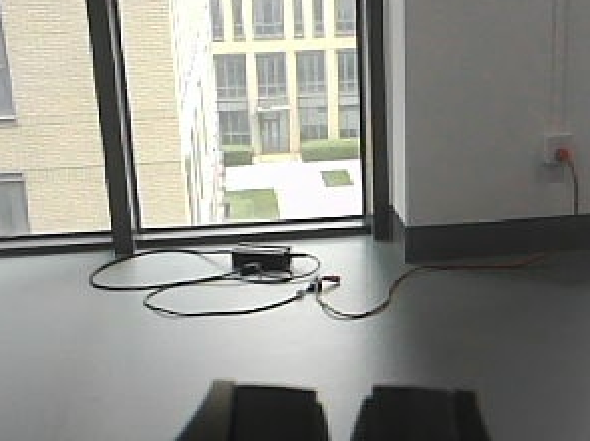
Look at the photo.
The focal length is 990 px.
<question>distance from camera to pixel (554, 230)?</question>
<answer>Around 282.4 centimetres</answer>
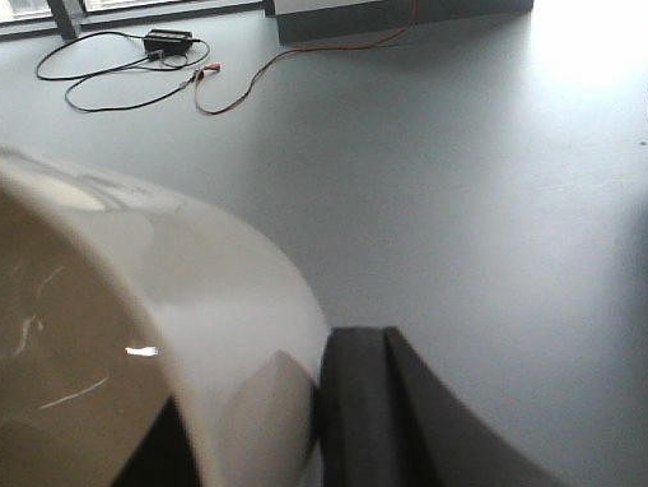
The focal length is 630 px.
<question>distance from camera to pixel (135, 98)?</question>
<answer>Around 206.1 centimetres</answer>
